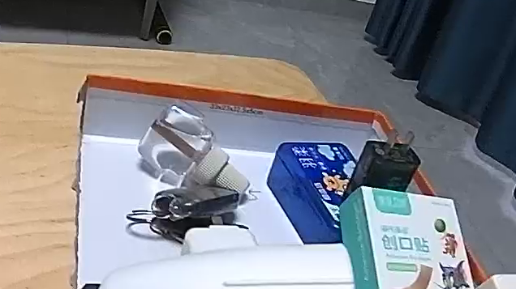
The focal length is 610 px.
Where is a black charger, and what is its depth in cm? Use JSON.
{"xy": [389, 163], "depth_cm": 35.7}
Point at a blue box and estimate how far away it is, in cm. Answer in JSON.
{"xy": [311, 188], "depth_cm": 39.0}
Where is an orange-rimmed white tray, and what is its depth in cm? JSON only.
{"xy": [222, 99], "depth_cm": 43.9}
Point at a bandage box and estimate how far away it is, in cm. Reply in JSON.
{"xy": [413, 261], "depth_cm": 32.6}
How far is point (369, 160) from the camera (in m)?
0.359
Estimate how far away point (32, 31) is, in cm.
139.8
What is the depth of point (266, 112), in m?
0.450
